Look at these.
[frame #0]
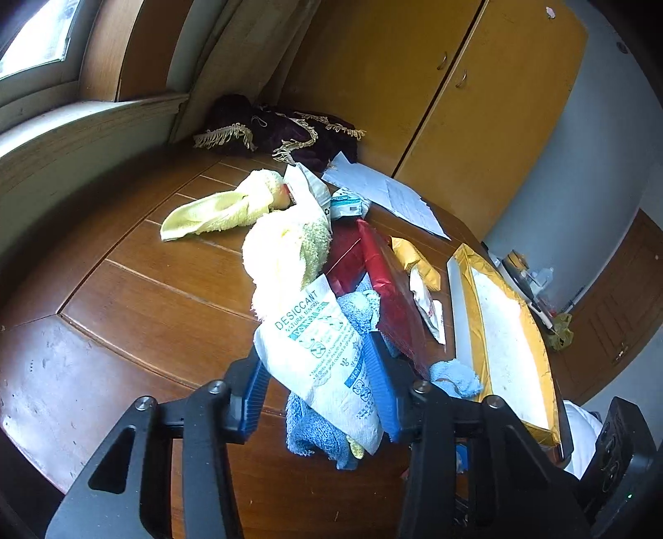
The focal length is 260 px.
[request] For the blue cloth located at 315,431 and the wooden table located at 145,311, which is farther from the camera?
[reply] the wooden table
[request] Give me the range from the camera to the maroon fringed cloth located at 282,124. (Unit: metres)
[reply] roughly 0.437 metres
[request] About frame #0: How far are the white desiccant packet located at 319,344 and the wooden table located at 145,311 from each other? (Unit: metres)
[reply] roughly 0.121 metres
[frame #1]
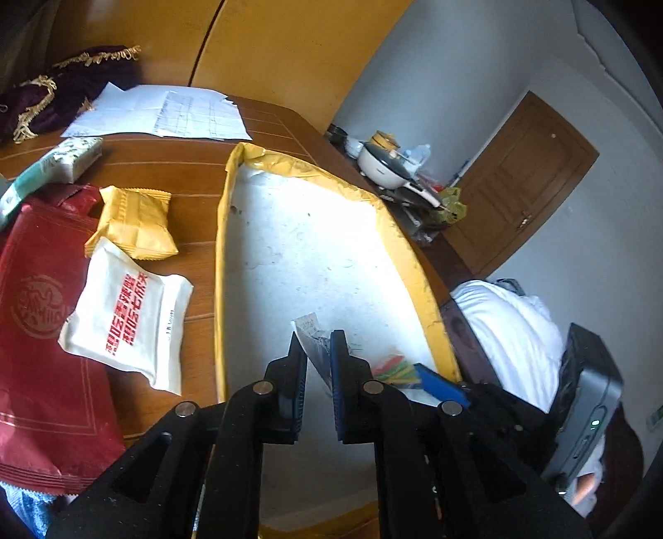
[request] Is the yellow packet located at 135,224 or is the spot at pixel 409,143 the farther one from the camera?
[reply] the spot at pixel 409,143
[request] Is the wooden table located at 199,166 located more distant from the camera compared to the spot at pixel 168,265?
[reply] yep
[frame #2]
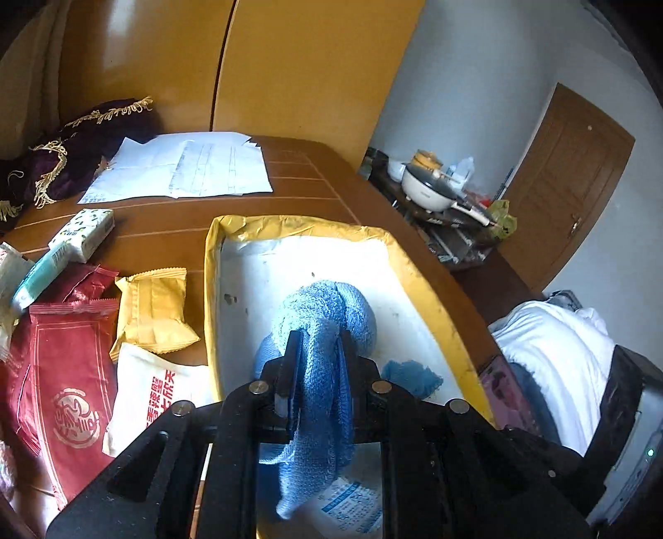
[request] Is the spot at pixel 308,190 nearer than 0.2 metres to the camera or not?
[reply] nope
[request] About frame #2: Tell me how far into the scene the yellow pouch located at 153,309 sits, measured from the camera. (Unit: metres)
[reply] roughly 0.147 metres
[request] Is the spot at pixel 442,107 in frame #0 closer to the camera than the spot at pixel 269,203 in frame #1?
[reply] nope
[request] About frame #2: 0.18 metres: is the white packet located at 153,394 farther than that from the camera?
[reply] nope
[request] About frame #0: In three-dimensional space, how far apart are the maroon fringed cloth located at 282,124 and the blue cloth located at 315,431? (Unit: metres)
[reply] roughly 0.498 metres
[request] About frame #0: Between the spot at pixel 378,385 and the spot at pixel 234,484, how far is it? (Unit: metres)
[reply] roughly 0.094 metres
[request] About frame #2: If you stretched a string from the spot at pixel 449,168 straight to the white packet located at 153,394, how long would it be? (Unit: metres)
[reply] roughly 1.877 metres
